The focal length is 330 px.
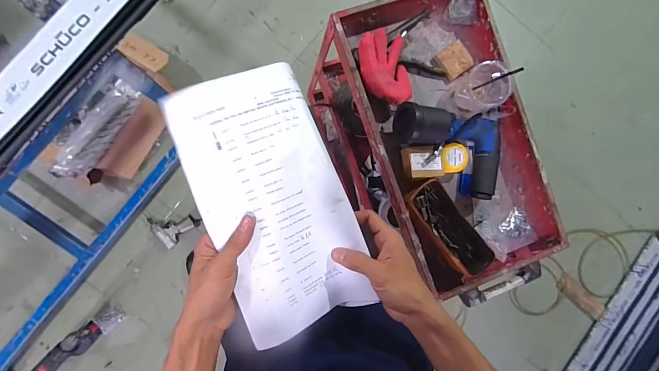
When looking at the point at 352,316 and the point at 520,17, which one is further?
the point at 520,17

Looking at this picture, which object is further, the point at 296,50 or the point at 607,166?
the point at 607,166

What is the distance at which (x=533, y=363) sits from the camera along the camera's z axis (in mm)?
1417

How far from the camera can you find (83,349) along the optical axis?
3.932 ft

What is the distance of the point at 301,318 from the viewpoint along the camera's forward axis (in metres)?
0.379

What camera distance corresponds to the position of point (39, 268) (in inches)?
49.18

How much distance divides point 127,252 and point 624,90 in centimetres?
220.3

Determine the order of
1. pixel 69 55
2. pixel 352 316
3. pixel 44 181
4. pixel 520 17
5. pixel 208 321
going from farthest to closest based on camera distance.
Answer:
pixel 520 17 → pixel 44 181 → pixel 69 55 → pixel 352 316 → pixel 208 321

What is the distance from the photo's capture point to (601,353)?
1.392 meters

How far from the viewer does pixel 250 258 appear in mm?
365

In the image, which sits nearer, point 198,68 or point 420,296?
point 420,296

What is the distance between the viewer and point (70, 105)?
0.554 m

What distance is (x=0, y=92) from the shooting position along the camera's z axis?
480 millimetres

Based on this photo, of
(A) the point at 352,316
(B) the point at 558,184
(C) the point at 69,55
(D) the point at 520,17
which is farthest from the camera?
(B) the point at 558,184

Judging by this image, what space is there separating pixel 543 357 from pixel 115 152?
1.874 m

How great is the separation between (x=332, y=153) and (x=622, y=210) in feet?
4.488

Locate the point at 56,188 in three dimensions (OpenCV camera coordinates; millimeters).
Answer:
(-1006, 11, 1229)

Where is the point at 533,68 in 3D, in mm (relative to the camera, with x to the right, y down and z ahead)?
(937, -541, 1533)

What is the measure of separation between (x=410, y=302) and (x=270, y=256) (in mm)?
159

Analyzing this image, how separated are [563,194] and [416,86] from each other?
4.562 feet

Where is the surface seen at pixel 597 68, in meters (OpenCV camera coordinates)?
(1.190, -0.520, 1.482)

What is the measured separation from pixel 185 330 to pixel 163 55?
3.811 ft

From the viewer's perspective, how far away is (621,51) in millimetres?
1443
